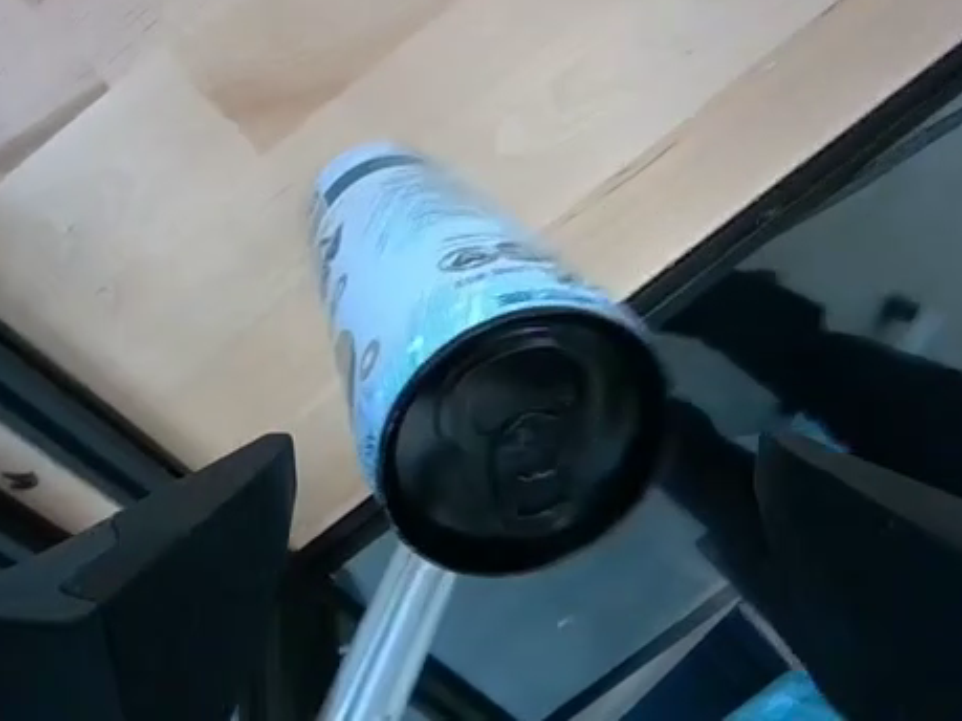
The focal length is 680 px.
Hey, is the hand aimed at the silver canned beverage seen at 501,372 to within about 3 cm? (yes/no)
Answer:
Yes
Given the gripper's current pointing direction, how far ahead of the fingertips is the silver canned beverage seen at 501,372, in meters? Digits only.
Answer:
0.010
